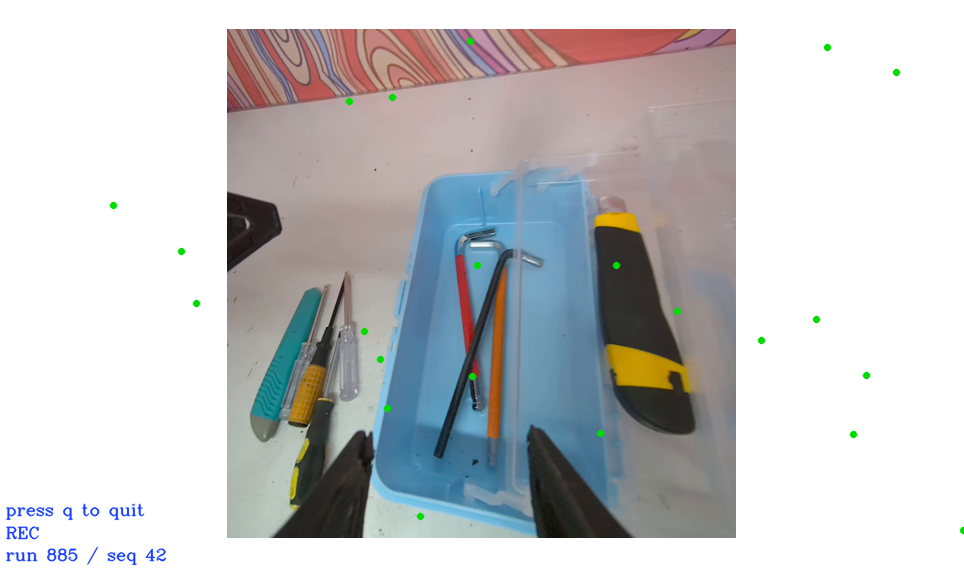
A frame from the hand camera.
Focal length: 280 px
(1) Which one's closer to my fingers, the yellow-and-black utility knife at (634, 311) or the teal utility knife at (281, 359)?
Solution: The yellow-and-black utility knife
